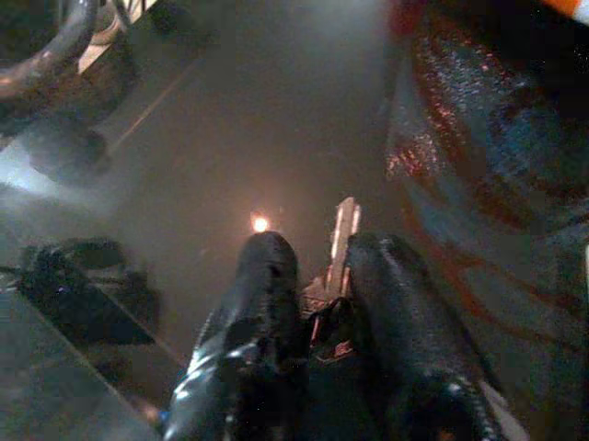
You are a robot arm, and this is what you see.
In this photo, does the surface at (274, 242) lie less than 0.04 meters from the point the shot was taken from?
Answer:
no
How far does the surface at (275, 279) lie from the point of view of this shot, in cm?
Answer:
Roughly 7.3 centimeters.
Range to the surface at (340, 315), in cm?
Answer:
Maybe 8.8 centimeters.
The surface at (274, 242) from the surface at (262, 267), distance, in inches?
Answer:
My estimate is 0.5 inches.
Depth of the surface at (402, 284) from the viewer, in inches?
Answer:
The surface at (402, 284) sits about 2.7 inches away.
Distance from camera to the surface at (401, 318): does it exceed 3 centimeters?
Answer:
yes
